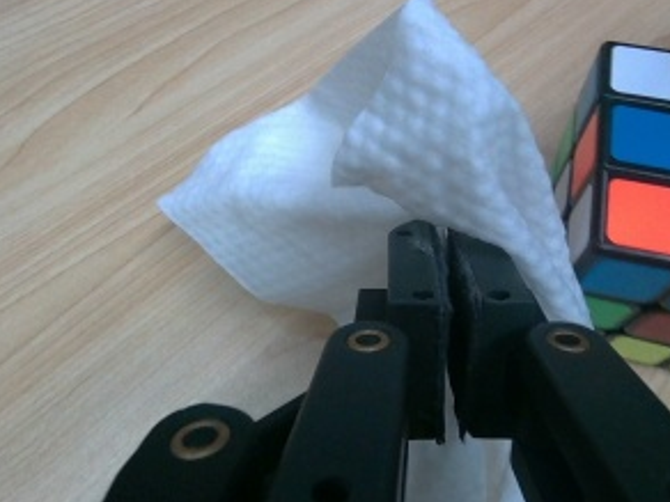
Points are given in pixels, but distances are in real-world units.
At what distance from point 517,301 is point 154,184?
0.139 meters

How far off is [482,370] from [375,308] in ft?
0.060

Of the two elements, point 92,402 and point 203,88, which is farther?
point 203,88

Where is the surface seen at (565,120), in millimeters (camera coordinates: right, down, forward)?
(81, -46, 166)

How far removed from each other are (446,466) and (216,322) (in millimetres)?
81

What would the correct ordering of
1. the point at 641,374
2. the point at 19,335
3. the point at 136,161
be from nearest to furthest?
the point at 641,374, the point at 19,335, the point at 136,161

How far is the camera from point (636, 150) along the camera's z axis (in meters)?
0.093

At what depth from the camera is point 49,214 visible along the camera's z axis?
17.1 centimetres

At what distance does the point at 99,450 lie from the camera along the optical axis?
13.6cm

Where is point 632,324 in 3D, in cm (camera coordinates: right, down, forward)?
(6.8, 1.7, 10.7)

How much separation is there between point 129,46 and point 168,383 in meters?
0.136

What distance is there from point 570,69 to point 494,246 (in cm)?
13.2

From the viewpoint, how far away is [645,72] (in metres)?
0.101

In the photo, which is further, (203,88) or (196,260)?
(203,88)

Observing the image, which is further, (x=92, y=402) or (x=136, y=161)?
(x=136, y=161)

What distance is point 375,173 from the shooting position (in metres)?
0.078

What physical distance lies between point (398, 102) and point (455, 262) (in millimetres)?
27

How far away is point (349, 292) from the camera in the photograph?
0.107 metres

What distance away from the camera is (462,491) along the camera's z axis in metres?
0.089

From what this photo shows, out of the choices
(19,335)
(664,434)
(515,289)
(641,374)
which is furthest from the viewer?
(19,335)

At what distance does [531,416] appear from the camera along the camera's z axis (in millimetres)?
62

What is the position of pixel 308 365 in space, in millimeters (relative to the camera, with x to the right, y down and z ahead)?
(-7, 31, 139)

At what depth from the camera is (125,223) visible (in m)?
0.166
